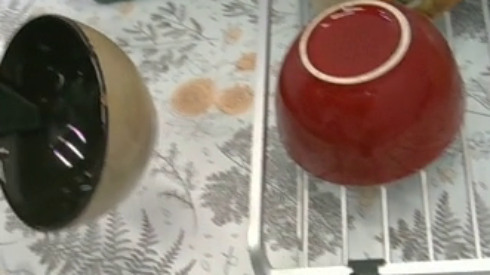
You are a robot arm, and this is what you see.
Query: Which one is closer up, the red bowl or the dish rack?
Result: the red bowl
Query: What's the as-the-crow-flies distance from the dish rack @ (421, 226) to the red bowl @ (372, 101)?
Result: approx. 10.6 centimeters
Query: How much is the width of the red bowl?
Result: approx. 10.2 centimeters
